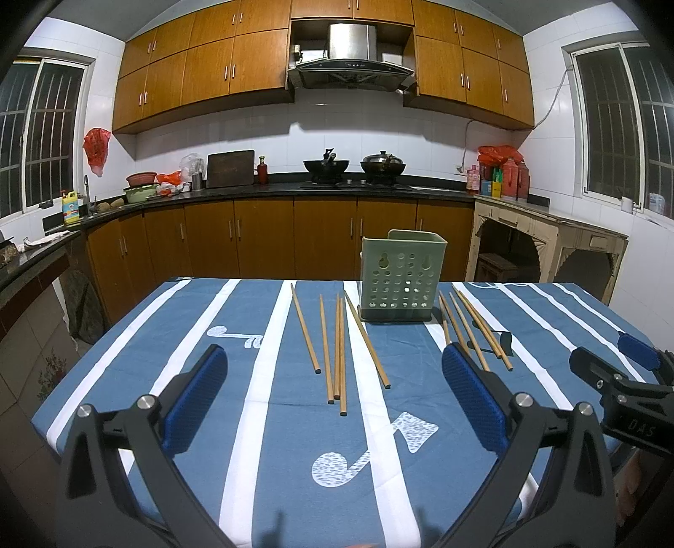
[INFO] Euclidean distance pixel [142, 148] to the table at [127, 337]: 2.5 m
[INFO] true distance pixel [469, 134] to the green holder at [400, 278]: 2.2 m
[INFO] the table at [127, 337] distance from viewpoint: 0.3 m
